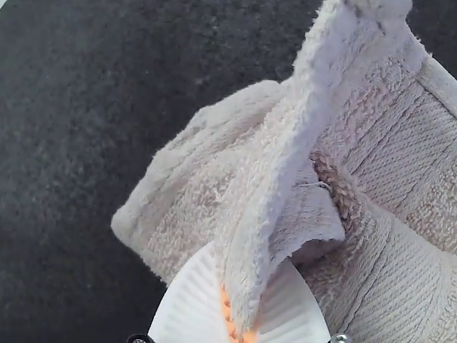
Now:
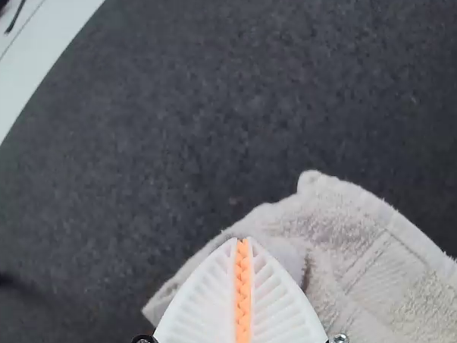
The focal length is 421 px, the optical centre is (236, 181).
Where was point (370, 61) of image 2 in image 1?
out of view
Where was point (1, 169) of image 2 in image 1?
out of view
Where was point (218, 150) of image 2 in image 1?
[183, 34]
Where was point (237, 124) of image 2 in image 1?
[204, 8]
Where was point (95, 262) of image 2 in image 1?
[44, 164]
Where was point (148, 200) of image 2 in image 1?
[104, 91]
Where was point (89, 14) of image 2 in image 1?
out of view
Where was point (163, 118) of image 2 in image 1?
[124, 10]
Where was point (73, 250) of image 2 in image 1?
[23, 156]
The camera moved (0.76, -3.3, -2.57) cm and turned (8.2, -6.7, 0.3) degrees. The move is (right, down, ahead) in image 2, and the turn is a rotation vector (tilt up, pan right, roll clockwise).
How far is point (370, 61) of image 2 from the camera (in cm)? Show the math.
Match in image 1: out of view, so can't triangulate
Depth by eye ≈ 24.3 cm
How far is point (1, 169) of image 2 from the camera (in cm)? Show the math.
Match in image 1: out of view, so can't triangulate
Depth by eye ≈ 41.0 cm
